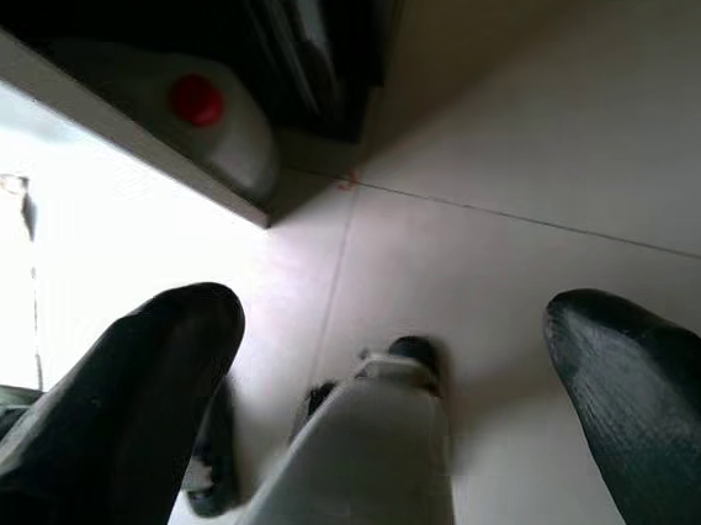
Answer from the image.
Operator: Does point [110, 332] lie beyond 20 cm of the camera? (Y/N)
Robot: N
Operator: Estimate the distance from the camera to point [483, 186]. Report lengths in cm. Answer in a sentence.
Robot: The scene depth at point [483, 186] is 65.6 cm.
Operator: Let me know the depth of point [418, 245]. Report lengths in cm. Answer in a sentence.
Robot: The camera is separated from point [418, 245] by 65.2 cm.
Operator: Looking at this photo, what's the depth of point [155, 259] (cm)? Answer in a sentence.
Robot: From the lens, point [155, 259] is about 67.1 cm away.
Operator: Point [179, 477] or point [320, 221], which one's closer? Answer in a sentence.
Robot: Checking point [320, 221] against point [179, 477], the one with less depth is point [179, 477].
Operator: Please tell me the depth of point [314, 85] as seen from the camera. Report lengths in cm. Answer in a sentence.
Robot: The distance from the camera to point [314, 85] is 51.3 cm.
